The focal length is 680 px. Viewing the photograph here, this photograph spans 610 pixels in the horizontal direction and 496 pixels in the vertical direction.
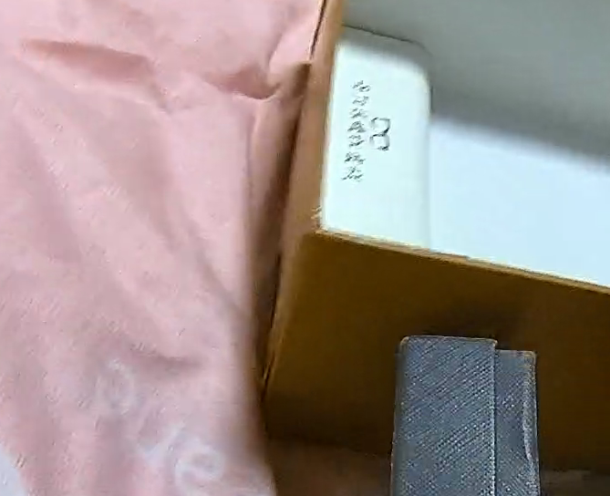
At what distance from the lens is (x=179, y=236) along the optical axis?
23.1 cm

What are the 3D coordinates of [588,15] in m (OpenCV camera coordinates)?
(0.138, -0.124, 0.315)

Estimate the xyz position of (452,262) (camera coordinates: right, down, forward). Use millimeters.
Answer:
(33, 3, 150)

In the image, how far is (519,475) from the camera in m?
0.125

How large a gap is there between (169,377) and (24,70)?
12.9 centimetres

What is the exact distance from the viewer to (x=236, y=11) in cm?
33.2

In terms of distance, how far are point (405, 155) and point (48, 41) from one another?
0.536ft

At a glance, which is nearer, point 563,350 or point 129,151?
point 563,350

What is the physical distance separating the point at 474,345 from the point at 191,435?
0.094 m

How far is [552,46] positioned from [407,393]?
263mm

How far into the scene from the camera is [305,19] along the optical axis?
1.192 feet

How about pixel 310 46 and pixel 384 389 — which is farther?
pixel 310 46

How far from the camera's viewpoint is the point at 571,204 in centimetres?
33.6

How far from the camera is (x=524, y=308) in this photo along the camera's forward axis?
16.1 cm

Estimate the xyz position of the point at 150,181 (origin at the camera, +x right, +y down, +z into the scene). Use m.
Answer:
(-0.056, -0.024, 0.239)

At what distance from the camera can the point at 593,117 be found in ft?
1.204

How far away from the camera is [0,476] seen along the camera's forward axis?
14.5cm

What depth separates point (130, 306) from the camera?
198 millimetres

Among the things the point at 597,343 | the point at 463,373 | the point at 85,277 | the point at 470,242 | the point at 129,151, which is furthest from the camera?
the point at 470,242

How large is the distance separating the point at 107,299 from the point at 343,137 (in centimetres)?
14.0

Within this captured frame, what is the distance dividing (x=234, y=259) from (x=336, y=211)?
48 mm

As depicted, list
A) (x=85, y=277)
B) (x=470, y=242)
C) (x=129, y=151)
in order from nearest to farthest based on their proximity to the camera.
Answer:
1. (x=85, y=277)
2. (x=129, y=151)
3. (x=470, y=242)

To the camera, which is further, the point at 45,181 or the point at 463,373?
the point at 45,181
